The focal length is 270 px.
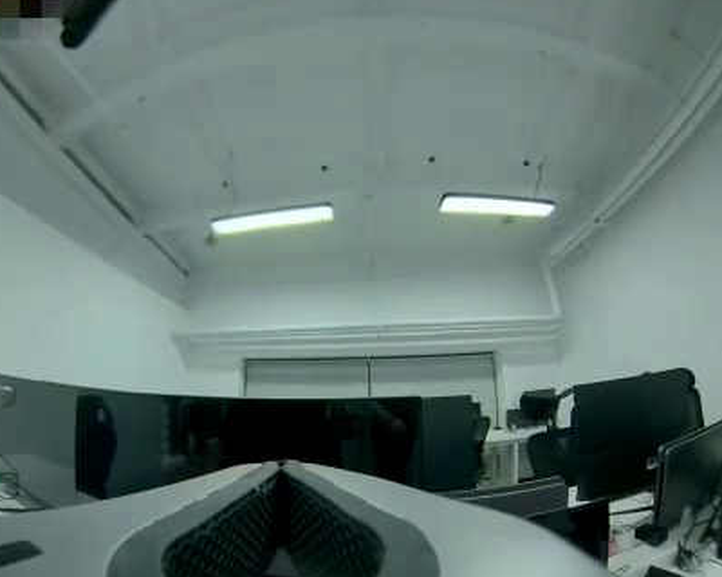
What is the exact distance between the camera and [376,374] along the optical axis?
3766 mm

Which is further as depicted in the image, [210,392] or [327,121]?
[210,392]

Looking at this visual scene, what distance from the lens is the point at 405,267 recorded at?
150.61 inches

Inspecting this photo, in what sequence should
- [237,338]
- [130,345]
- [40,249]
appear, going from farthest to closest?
1. [237,338]
2. [130,345]
3. [40,249]

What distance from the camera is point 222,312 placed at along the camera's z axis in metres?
3.565

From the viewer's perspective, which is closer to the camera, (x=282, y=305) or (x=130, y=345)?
(x=130, y=345)

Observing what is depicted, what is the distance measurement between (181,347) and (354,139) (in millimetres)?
3380

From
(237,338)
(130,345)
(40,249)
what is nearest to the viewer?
(40,249)

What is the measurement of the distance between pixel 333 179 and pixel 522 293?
2896 millimetres

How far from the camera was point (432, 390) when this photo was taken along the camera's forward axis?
3721 millimetres

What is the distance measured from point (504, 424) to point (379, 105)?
3.929m

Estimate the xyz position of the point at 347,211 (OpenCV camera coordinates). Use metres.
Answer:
(-0.142, -0.928, 3.321)

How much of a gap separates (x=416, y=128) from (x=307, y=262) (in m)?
2.174

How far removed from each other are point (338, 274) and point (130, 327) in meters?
2.705

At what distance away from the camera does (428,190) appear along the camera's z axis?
116.24 inches

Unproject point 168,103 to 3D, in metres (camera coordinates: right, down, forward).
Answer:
(-1.498, -1.666, 1.752)

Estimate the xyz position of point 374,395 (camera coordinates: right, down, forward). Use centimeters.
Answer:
(23.0, 146.6, 365.2)

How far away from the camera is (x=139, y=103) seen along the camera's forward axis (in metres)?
1.620

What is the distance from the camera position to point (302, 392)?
3.599m

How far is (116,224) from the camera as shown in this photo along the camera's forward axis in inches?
89.19

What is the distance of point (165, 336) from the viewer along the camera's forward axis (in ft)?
9.418

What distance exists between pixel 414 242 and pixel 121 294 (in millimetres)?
3670

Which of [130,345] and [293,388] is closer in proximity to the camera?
[130,345]
